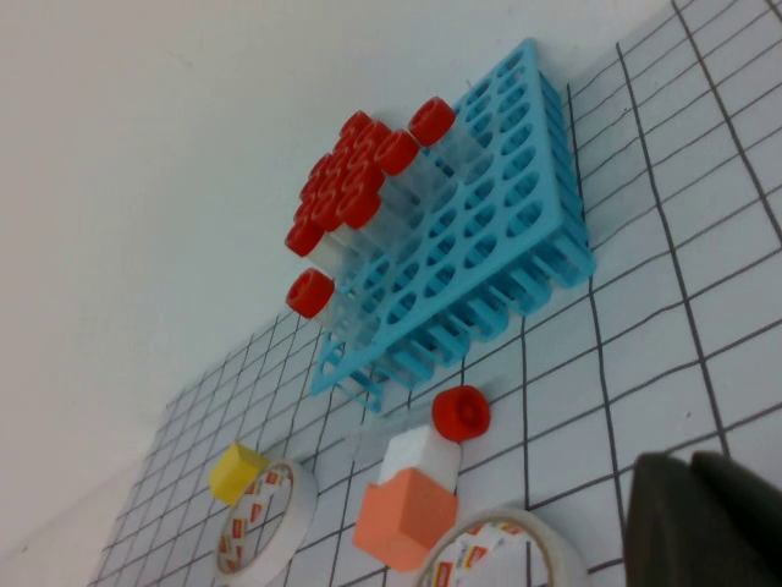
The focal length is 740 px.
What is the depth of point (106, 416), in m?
0.933
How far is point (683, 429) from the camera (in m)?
0.300
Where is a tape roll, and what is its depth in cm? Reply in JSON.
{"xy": [253, 550], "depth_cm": 51.6}
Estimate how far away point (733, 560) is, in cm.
8.1
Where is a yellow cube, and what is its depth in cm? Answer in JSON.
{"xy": [240, 465], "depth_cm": 54.8}
